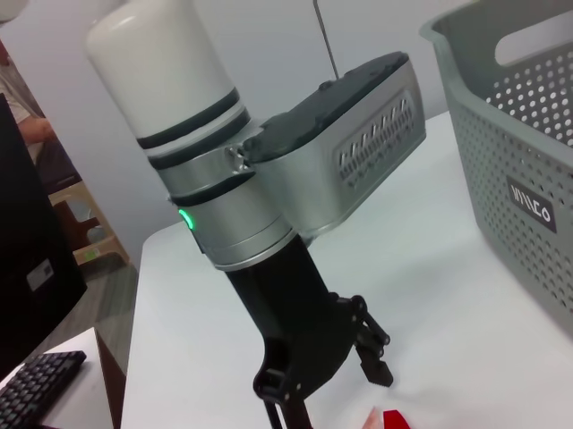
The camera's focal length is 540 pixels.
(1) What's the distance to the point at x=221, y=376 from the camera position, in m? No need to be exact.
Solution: Approx. 0.46 metres
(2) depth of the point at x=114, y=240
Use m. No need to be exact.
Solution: Approx. 2.38 metres
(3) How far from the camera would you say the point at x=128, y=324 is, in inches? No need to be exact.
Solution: Approx. 78 inches
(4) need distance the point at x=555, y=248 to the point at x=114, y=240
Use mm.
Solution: Approx. 2253 millimetres
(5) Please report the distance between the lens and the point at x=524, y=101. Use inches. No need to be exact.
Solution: Approx. 20 inches
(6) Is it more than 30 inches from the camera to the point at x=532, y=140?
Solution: No
